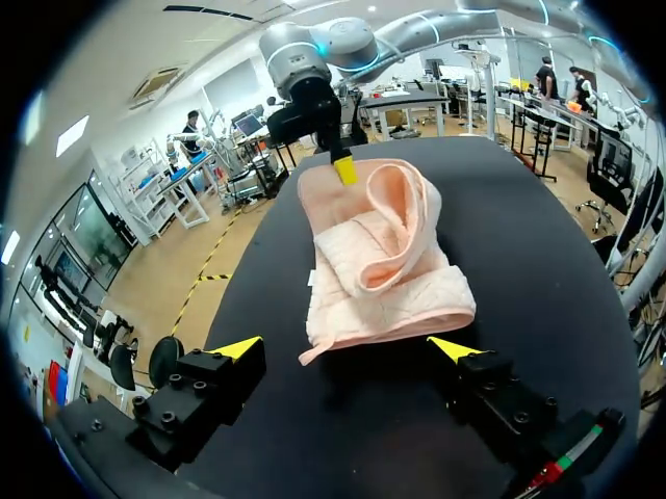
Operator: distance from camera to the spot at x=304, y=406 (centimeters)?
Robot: Looks like 19.5 cm.
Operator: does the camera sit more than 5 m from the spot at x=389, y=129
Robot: No.
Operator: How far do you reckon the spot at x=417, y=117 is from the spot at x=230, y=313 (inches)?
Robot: About 164.1 in apart.
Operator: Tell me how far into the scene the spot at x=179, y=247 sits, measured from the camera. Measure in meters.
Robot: The camera is 2.264 m from the spot at x=179, y=247.
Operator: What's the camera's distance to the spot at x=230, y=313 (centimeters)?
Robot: 31.4 cm, roughly.
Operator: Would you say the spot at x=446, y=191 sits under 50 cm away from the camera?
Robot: Yes.
